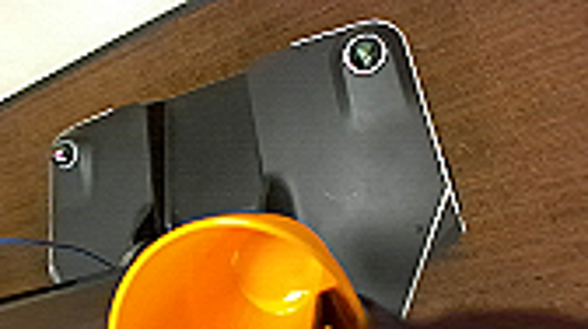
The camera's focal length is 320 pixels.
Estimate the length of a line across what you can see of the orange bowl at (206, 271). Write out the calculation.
Physical size ≈ 8.4 cm
Edges: (127, 271), (341, 271)
Size in pixels = 341 − 127 = 214 px
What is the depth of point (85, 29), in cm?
81.3
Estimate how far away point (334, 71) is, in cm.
43.8
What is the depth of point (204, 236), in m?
0.144
